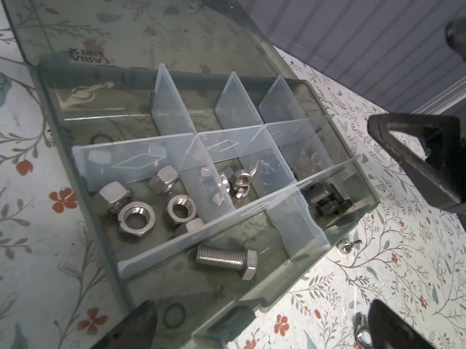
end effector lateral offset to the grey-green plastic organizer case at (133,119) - 11.9 cm left
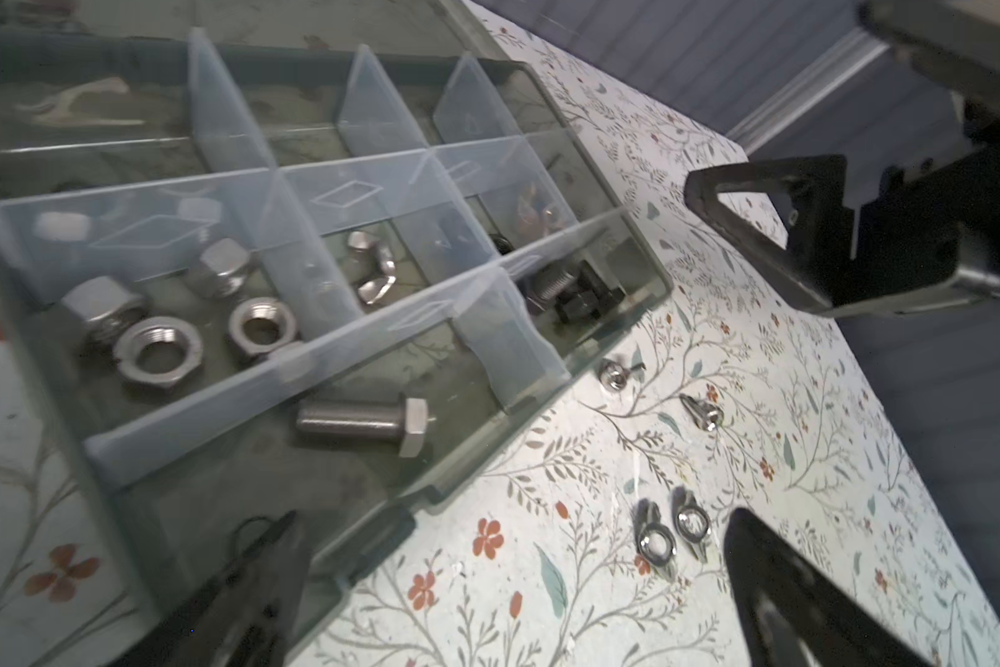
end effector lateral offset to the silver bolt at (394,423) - 5.0 cm left
